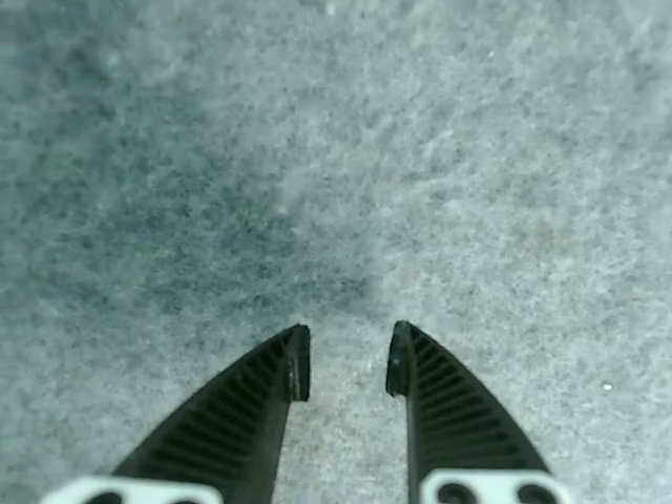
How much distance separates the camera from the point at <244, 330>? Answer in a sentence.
The distance from the camera to the point at <244, 330> is 0.136 m.
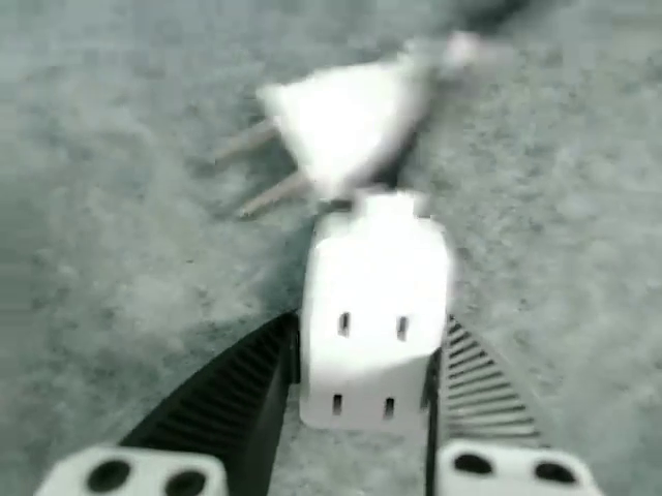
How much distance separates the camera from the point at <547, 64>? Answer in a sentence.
The distance from the camera to the point at <547, 64> is 0.088 m.
